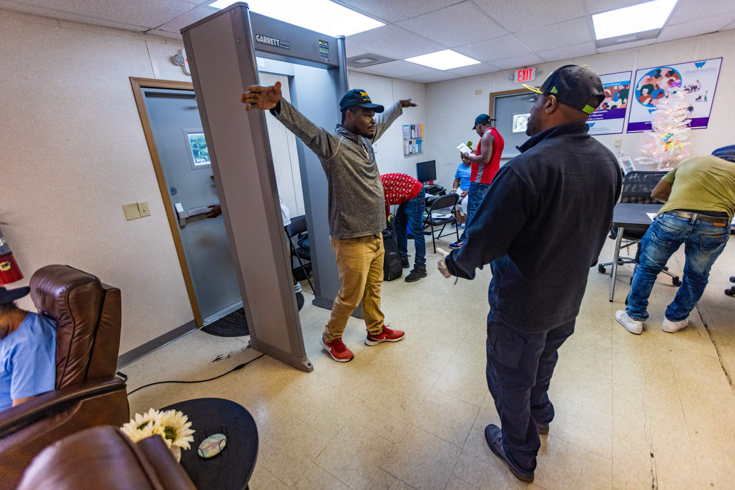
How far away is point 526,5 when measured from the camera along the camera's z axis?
2.46 m

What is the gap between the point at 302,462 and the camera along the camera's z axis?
1585 mm

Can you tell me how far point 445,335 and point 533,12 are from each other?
2739mm

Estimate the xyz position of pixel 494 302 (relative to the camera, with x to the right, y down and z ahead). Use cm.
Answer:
(51, 23, 129)

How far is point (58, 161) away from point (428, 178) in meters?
5.10

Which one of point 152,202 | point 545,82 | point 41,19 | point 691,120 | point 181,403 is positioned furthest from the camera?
point 691,120

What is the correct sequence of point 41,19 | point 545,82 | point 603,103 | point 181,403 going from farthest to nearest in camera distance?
point 603,103, point 41,19, point 181,403, point 545,82

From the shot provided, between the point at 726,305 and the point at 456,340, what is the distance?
7.61 feet

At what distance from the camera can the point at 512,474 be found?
1.46 metres

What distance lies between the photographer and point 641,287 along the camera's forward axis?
2371 mm

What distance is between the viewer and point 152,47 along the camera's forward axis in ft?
7.80

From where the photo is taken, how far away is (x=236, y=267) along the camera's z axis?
2.28 meters

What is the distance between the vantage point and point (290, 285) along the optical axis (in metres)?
2.04

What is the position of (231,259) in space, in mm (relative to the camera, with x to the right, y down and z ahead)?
(-1393, 153, 3275)

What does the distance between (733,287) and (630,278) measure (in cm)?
69

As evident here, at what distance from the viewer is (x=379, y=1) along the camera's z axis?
219cm

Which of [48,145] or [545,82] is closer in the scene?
[545,82]

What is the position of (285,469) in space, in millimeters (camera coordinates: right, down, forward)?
(-399, 1096, 1556)

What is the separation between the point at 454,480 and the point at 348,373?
3.02 feet

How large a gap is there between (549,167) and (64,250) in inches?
111

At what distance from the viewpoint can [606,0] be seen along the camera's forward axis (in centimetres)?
248

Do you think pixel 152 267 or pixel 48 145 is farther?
pixel 152 267
